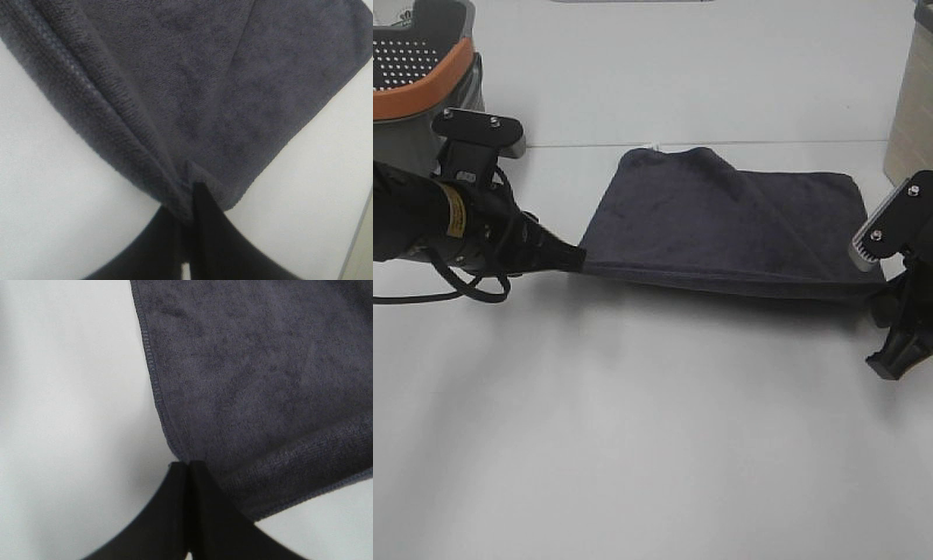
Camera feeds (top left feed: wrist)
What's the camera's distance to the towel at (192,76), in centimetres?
16.7
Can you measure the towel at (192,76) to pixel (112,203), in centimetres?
8.1
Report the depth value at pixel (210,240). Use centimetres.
7.7
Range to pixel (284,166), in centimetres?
18.8
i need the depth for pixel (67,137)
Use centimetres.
14.5
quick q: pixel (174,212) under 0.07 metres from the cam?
No.
